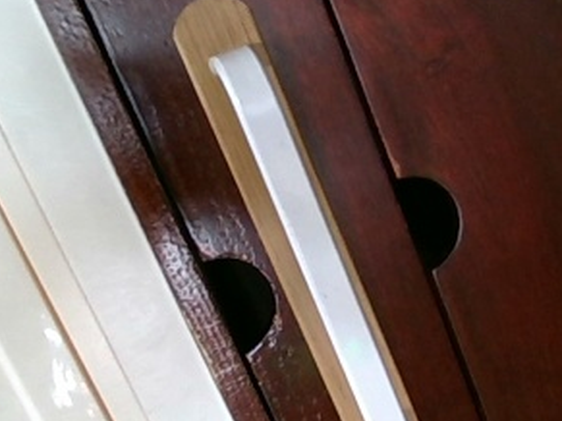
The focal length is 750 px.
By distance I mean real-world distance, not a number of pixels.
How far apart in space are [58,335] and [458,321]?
6.17 inches

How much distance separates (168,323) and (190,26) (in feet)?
0.366

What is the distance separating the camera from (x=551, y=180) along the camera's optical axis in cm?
30.8

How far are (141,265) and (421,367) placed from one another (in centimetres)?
12.3

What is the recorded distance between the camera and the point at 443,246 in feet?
1.011

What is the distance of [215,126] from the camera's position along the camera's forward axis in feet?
0.925

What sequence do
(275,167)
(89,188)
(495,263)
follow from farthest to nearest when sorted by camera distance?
1. (495,263)
2. (89,188)
3. (275,167)

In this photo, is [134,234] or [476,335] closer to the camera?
[134,234]

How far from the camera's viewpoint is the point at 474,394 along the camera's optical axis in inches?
12.66

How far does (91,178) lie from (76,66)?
4.0 centimetres

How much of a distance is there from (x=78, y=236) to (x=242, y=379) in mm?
83

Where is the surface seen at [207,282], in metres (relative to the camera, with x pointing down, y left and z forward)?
(0.028, 0.027, 0.295)

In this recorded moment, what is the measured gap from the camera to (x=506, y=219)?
308 mm

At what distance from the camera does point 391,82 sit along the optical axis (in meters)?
0.290

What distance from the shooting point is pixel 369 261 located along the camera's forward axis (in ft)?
0.994

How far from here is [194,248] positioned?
293mm

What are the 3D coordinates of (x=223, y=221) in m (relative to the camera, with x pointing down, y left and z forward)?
(0.004, 0.021, 0.291)

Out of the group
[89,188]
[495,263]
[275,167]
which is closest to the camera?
[275,167]

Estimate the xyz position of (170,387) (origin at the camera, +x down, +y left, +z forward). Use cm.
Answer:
(6.8, 4.1, 30.1)

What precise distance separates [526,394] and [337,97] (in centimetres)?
15.8

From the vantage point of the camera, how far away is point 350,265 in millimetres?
272

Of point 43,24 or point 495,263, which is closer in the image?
point 43,24

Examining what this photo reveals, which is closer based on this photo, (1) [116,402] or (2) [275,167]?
(2) [275,167]
